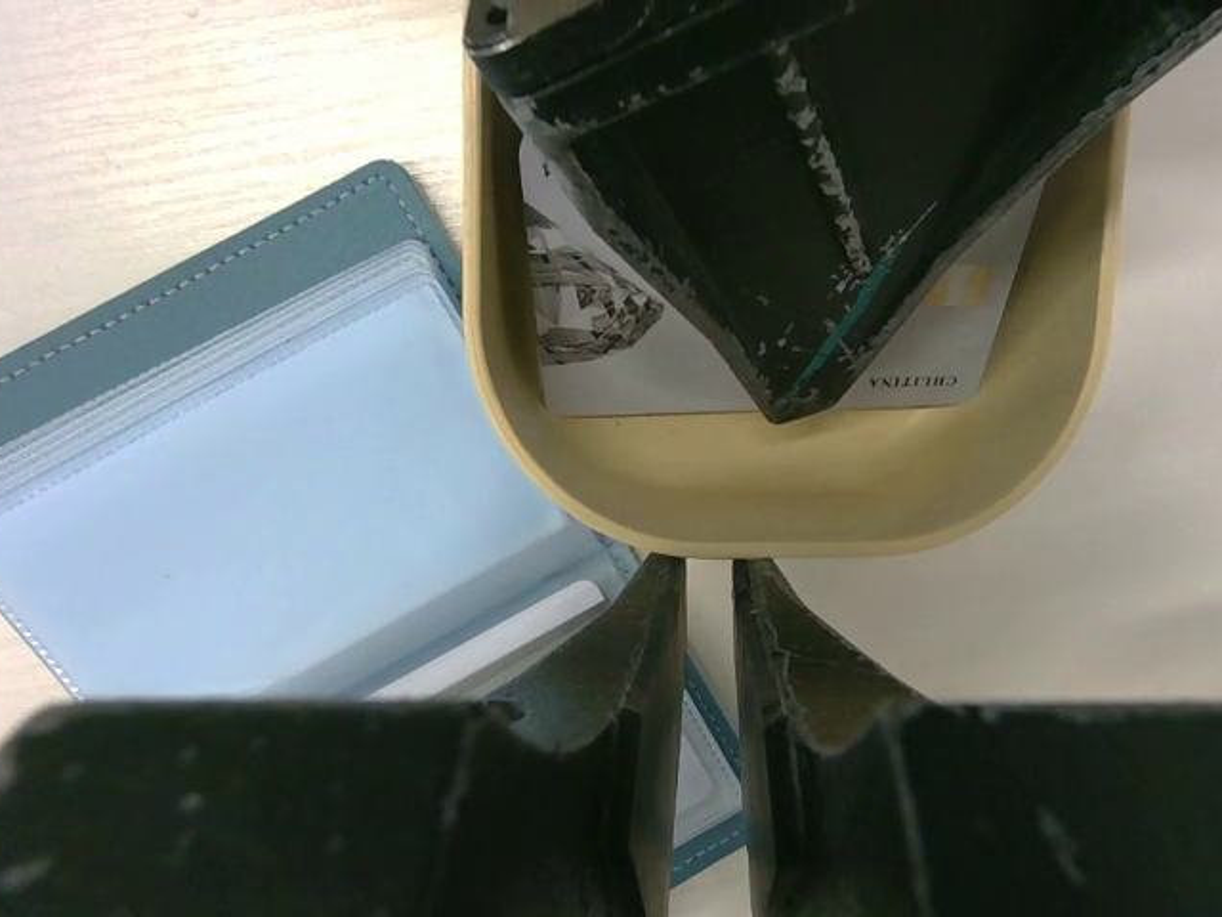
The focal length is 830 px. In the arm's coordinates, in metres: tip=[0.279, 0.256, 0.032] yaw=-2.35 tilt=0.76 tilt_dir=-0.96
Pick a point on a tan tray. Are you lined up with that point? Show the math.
Tan tray: pixel (852, 482)
Spot straight below the gripper: (688, 525)
Error right in the picture ≈ 0.029 m
Error up in the picture ≈ 0.012 m
Picture right, in the arm's axes = (cos(yaw), sin(yaw)) = (cos(-2.35), sin(-2.35)) = (-0.703, -0.711)
Picture up, in the arm's axes = (-sin(yaw), cos(yaw)) = (0.711, -0.703)
Move = error right · picture right + error up · picture up = 0.029 · (-0.703, -0.711) + 0.012 · (0.711, -0.703) = (-0.012, -0.029) m
Goal = tip + move = (0.279, 0.256) + (-0.012, -0.029) = (0.267, 0.227) m
Distance to move = √((-0.012)² + (-0.029)²) = 0.031 m
Lined up (within 0.02 m)? 0.031 ≥ 0.02, so no
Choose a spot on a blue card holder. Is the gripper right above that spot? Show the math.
Blue card holder: pixel (239, 507)
Spot straight below the gripper: (688, 525)
Error right in the picture ≈ -0.084 m
Error up in the picture ≈ 0.008 m
Picture right, in the arm's axes = (cos(yaw), sin(yaw)) = (cos(-2.35), sin(-2.35)) = (-0.703, -0.711)
Picture up, in the arm's axes = (-sin(yaw), cos(yaw)) = (0.711, -0.703)
Move = error right · picture right + error up · picture up = -0.084 · (-0.703, -0.711) + 0.008 · (0.711, -0.703) = (0.065, 0.054) m
Goal = tip + move = (0.279, 0.256) + (0.065, 0.054) = (0.344, 0.310) m
Distance to move = √(0.065² + 0.054²) = 0.085 m
Lined up (within 0.02 m)? 0.085 ≥ 0.02, so no
